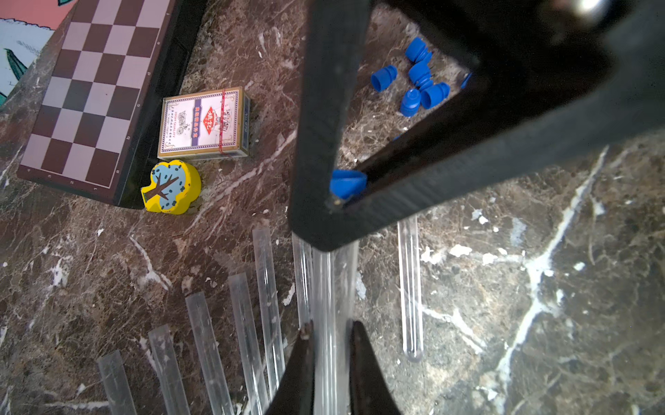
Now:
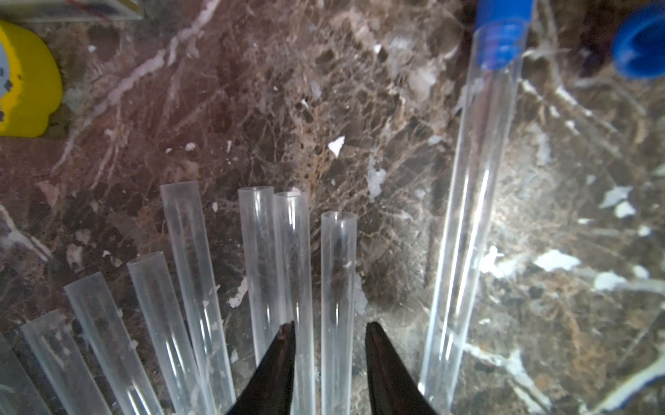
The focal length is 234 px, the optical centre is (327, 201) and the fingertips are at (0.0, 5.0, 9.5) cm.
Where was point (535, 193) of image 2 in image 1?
[440, 216]
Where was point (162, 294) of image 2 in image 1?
[242, 301]
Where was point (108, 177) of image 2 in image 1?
[217, 232]
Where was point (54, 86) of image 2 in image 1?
[198, 188]
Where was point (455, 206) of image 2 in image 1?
[402, 227]
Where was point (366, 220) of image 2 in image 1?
[359, 240]
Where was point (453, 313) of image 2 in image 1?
[414, 289]
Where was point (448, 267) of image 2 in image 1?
[405, 261]
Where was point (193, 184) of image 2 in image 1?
[266, 230]
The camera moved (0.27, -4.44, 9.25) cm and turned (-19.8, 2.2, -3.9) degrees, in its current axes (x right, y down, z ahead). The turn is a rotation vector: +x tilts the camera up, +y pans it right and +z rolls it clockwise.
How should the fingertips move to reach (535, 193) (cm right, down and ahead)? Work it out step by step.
Match in image 1: (440, 216)
Lens distortion: small
With the camera's turn undone = (440, 216) rotated by (19.8, -2.2, 3.9) degrees = (434, 142)
Parallax in x = 434 - 535 = -101 px
Pixels from centre = 434 - 327 = 107 px
Depth = (focal length * move right - pixels from centre * move ahead) / parallax = (234 * 0.27 - 107 * 9.25) / (-101) = (63.18 - 989.75) / (-101) = -926.57 / (-101) = 9.2 cm
Right of the camera = (x - centre x) * depth / focal length = (535 - 327) * 9.2 / 234 = 8.2 cm
Down from the camera = (y - centre y) * depth / focal length = (193 - 201) * 9.2 / 234 = -0.3 cm
Offset = (right, down, depth) - fingertips = (8.2, -0.3, 9.2) - (0.0, 5.0, 9.5) = (8.2, -5.3, -0.3) cm
Is that point where the fingertips would close? no
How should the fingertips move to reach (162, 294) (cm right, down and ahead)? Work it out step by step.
Match in image 1: (242, 301)
Lens distortion: small
With the camera's turn undone = (242, 301) rotated by (19.8, -2.2, 3.9) degrees = (235, 210)
Parallax in y = 210 - 294 = -84 px
Pixels from centre = 210 - 201 = 9 px
Depth = (focal length * move down - pixels from centre * move ahead) / parallax = (234 * (-4.44) - 9 * 9.25) / (-84) = (-1038.96 - 83.25) / (-84) = -1122.21 / (-84) = 13.4 cm
Right of the camera ~ -9.5 cm
Down from the camera ~ 5.0 cm
Offset = (right, down, depth) - fingertips = (-9.5, 5.0, 13.4) - (0.0, 5.0, 9.5) = (-9.5, 0.0, 3.9) cm
Is that point where the fingertips would close? no
